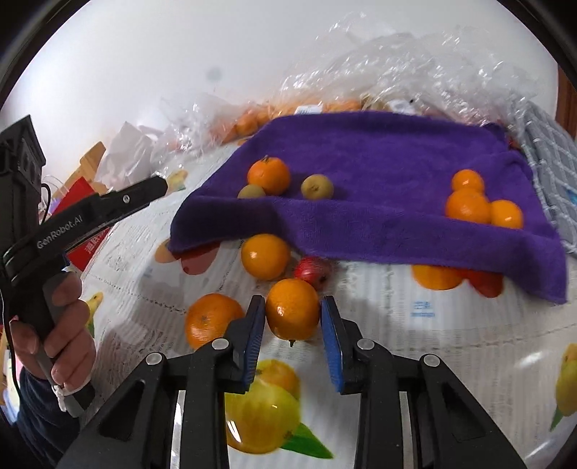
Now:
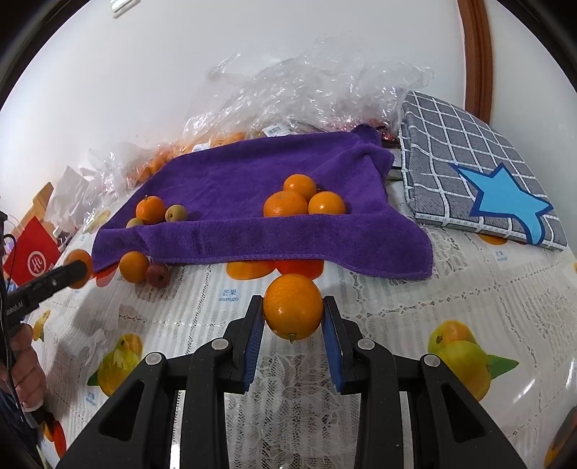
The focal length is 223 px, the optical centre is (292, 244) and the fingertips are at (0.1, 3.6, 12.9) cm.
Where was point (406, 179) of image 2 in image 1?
[544, 197]
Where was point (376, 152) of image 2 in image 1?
[523, 164]
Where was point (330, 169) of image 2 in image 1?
[487, 170]
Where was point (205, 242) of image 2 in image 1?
[397, 237]
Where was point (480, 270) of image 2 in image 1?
out of view
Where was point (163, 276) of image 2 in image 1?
[326, 277]
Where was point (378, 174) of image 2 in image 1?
[533, 190]
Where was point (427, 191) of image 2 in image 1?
[562, 216]
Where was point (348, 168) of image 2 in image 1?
[501, 173]
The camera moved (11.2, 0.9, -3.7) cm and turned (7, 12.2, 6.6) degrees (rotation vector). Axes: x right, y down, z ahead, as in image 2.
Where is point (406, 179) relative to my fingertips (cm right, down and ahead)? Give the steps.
Match in image 1: (544, 197)
Lens distortion: too large to triangulate
Estimated depth: about 21.5 cm
Right of the camera: about 12.6 cm
Down from the camera: about -7.2 cm
Offset = (right, down, depth) - fingertips = (12.6, -7.2, 21.5) - (0.1, 3.6, 12.9) = (12.5, -10.8, 8.6) cm
Between the fingers? no
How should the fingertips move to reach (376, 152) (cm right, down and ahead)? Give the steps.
Match in image 1: (523, 164)
Lens distortion: too large to triangulate
Estimated depth: about 22.2 cm
Right of the camera: about 9.4 cm
Down from the camera: about -10.3 cm
Offset = (right, down, depth) - fingertips = (9.4, -10.3, 22.2) - (0.1, 3.6, 12.9) = (9.3, -13.9, 9.3) cm
Between the fingers? no
